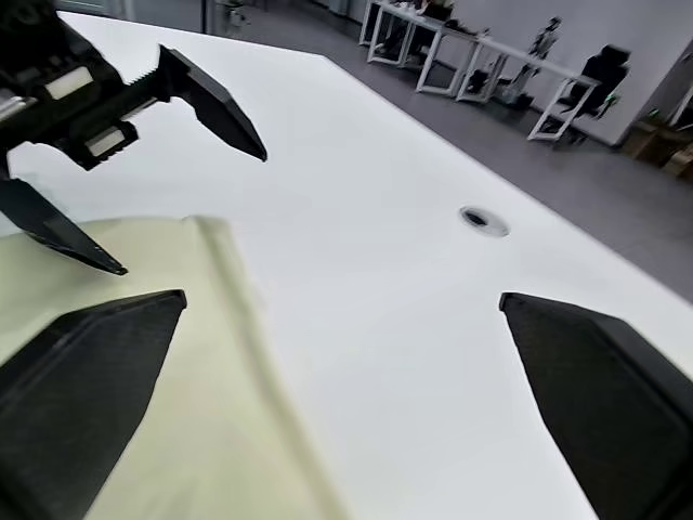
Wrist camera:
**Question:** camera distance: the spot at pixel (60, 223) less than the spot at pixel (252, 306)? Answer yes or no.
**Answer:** Yes

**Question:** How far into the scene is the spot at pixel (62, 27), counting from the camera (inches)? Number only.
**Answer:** 6.2

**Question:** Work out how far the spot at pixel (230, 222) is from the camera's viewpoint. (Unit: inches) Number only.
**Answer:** 10.5

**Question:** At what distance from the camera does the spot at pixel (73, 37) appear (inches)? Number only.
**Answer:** 6.4

